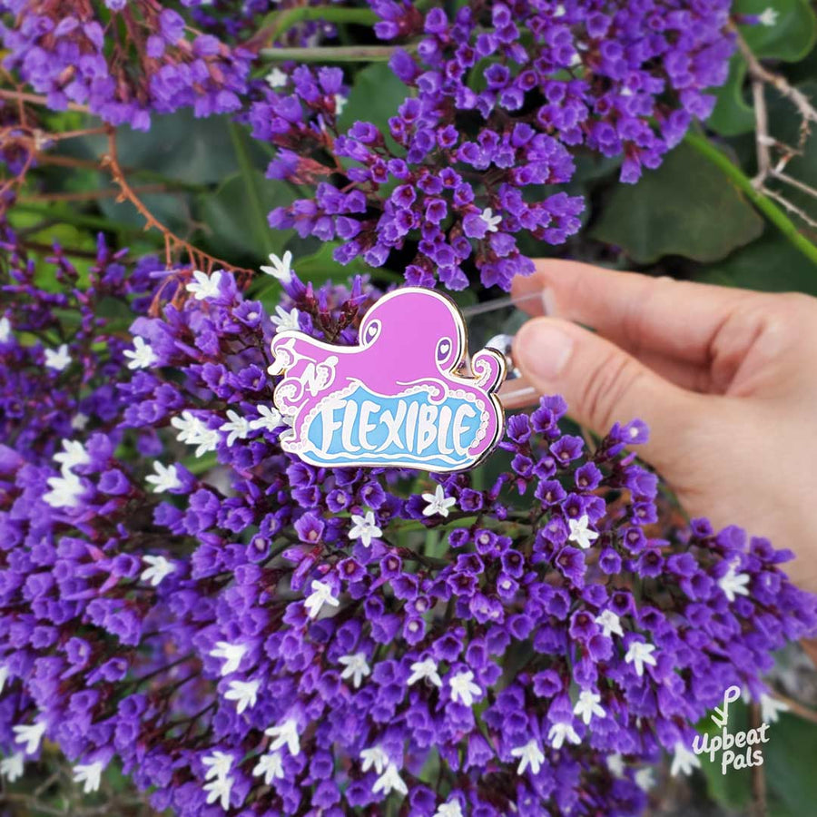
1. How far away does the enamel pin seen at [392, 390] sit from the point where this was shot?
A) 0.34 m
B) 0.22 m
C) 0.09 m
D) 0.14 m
B
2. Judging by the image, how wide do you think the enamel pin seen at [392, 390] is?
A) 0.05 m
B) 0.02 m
A
